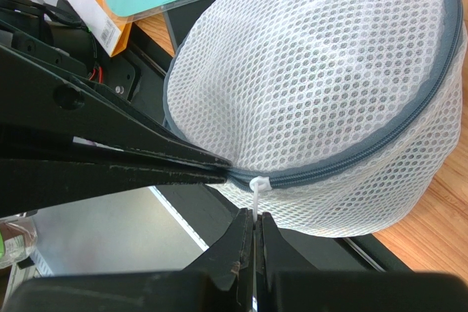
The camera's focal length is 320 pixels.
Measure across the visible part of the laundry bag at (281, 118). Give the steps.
Real size ≈ 15.8 cm
Edges: (165, 118), (460, 118)
Apparent size = 460 - 165 = 295 px
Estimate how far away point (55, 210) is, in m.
0.567
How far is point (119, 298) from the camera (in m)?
0.033
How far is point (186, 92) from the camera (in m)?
0.189
